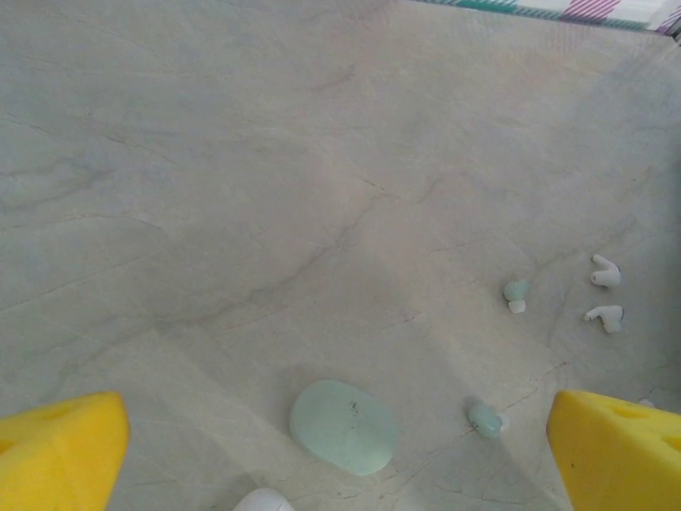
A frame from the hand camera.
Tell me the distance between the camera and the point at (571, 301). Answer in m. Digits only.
0.339

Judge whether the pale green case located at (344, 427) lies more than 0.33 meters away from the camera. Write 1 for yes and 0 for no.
0

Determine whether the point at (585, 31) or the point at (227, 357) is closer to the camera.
point at (227, 357)

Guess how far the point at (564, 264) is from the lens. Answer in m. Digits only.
0.356

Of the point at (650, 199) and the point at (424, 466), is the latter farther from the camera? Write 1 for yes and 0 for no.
0

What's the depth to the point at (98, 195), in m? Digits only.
0.270

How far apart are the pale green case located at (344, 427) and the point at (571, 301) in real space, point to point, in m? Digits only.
0.229

